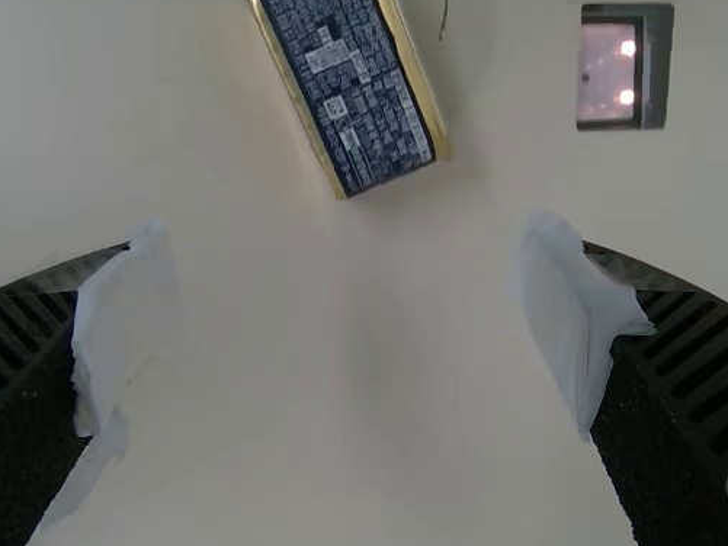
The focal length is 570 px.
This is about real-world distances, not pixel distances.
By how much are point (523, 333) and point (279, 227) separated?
0.145 metres

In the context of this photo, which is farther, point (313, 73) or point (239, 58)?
point (239, 58)

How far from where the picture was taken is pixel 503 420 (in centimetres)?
32.6

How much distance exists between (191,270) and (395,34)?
5.63 inches

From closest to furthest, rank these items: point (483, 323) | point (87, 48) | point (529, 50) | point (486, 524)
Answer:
point (87, 48)
point (529, 50)
point (483, 323)
point (486, 524)

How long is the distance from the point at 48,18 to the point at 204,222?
0.105 m

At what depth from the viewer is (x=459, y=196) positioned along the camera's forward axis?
0.287 meters

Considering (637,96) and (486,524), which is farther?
(486,524)

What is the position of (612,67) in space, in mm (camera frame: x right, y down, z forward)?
(127, -105, 284)

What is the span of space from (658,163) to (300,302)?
8.12 inches

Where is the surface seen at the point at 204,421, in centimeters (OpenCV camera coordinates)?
(-8.1, 7.6, 29.4)

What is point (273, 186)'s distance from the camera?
0.269 metres

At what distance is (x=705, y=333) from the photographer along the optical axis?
0.083 meters

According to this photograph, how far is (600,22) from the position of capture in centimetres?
27.7

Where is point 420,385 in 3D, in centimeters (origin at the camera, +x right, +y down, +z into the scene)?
(3.1, 6.1, 31.1)

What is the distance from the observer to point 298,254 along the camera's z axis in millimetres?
280

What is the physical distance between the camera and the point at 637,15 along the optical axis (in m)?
0.279

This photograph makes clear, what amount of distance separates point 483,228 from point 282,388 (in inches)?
5.20

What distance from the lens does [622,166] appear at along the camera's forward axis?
0.980 feet

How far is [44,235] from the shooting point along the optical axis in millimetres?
257

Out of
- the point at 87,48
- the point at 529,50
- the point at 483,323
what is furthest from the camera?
the point at 483,323

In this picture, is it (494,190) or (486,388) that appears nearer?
(494,190)

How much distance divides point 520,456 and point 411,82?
0.228 metres
